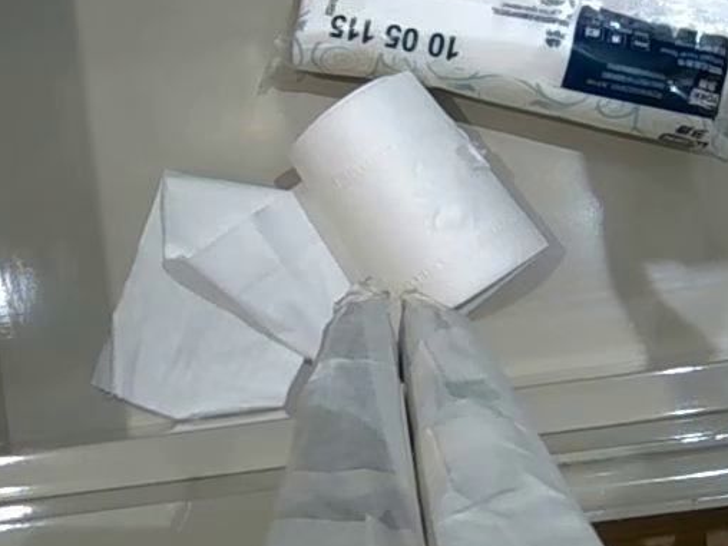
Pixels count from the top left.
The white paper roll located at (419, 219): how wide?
around 10.1 cm

